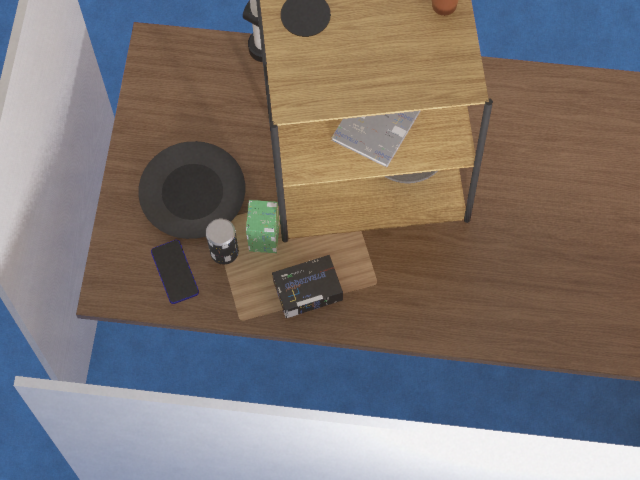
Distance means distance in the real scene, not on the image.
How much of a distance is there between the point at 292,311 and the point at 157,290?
31.8 centimetres

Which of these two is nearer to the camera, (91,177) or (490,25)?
(91,177)

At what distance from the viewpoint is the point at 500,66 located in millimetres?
3596

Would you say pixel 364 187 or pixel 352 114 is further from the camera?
pixel 364 187

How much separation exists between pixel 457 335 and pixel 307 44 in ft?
2.572

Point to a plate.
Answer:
(191, 188)

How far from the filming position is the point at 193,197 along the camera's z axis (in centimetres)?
347.0

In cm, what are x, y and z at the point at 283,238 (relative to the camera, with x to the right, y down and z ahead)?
(-8.4, -0.3, 340.6)

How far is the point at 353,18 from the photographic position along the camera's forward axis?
298.3 cm

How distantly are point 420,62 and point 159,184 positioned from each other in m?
0.820

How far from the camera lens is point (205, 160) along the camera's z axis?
3502 mm

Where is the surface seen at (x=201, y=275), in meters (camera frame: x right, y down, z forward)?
(-0.271, 0.081, 3.399)

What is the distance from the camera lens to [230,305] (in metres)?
3.370

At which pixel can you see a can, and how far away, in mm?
(222, 241), 3298 mm

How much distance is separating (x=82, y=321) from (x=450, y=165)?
4.405 feet

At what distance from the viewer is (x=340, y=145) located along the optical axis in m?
3.194

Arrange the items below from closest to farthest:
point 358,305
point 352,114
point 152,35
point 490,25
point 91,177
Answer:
point 352,114 → point 358,305 → point 152,35 → point 91,177 → point 490,25

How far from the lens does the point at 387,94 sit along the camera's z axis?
2916 millimetres

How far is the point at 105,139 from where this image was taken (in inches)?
161.63
